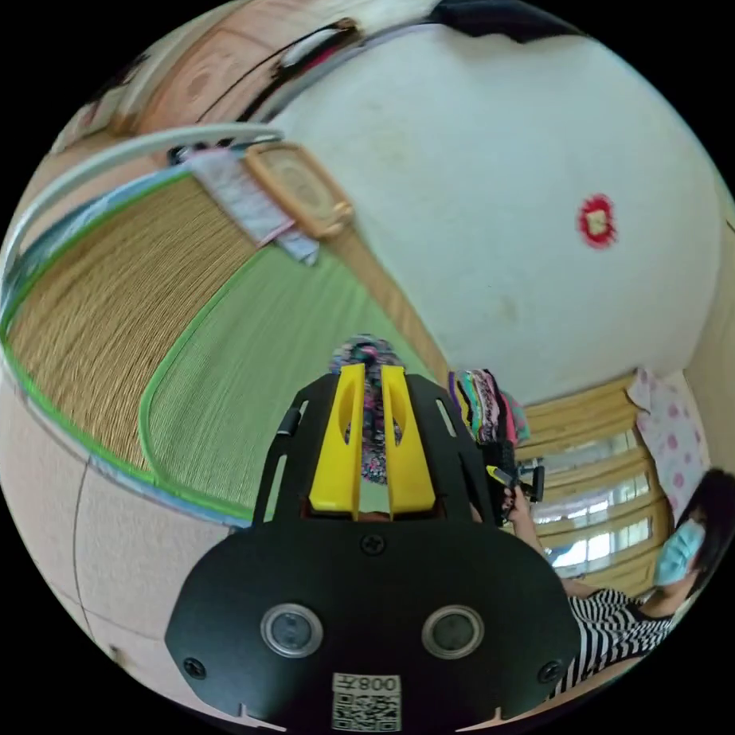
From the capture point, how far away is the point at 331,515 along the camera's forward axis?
6.0 cm

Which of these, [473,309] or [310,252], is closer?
[310,252]

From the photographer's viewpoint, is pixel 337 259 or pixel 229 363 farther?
pixel 337 259

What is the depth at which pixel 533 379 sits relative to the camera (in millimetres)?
1490

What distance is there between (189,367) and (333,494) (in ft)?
1.228

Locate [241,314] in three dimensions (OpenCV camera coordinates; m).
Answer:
(-0.258, -0.109, 0.417)

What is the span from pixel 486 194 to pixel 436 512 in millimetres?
1039

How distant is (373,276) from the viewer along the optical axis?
36.22 inches

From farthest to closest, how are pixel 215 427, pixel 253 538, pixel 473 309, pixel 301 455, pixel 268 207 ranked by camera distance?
pixel 473 309 → pixel 268 207 → pixel 215 427 → pixel 301 455 → pixel 253 538

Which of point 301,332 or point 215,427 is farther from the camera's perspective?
point 301,332

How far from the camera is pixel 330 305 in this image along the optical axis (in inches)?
25.80

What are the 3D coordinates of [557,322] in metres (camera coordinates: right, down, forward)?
(1.124, -0.284, 1.040)

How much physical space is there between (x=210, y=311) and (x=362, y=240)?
79.3 centimetres

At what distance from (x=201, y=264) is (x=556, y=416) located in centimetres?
234.1

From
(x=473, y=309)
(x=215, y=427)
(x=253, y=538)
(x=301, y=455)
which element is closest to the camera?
(x=253, y=538)

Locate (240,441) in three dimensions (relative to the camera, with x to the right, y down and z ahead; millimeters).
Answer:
(-221, 126, 344)

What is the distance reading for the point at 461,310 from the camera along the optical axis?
1.154 metres

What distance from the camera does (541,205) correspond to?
1.998 feet

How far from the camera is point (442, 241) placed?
2.862ft

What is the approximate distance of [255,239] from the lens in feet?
1.554

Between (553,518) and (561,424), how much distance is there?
0.784m

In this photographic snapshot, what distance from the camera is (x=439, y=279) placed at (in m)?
1.027

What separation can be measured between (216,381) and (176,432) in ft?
0.371
